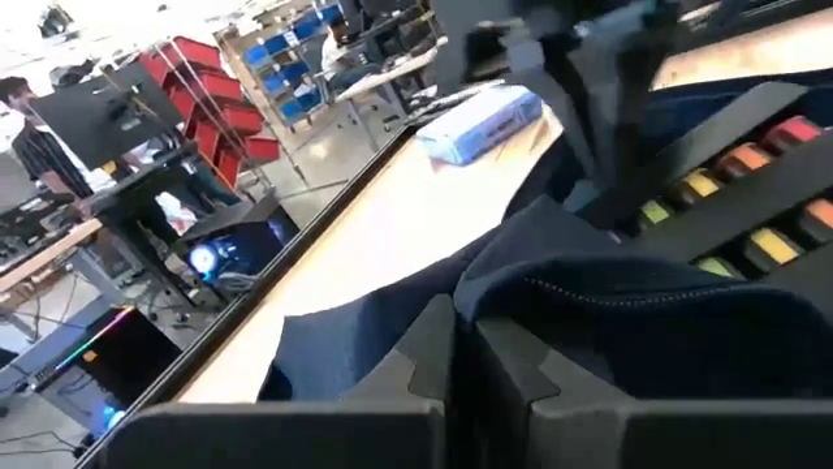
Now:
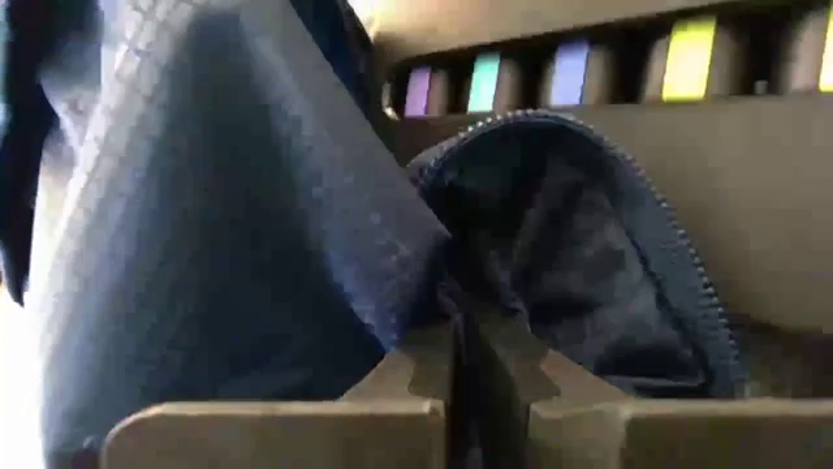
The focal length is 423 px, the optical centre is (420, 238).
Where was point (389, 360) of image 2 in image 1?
on the gripper
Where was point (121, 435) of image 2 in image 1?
on the gripper
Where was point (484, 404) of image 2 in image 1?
on the gripper
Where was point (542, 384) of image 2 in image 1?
on the gripper
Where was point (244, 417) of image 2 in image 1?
on the gripper
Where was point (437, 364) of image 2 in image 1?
on the gripper
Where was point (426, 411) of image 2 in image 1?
on the gripper
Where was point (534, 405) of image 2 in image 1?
on the gripper
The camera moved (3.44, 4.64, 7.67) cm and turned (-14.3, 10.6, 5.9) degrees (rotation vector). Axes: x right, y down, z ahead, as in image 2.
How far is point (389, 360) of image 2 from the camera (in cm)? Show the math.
In image 1: it moves with the camera, so can't triangulate
Depth by eye ~ 7.0 cm
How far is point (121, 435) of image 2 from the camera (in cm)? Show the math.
In image 1: it moves with the camera, so can't triangulate
Depth by eye ~ 3.5 cm
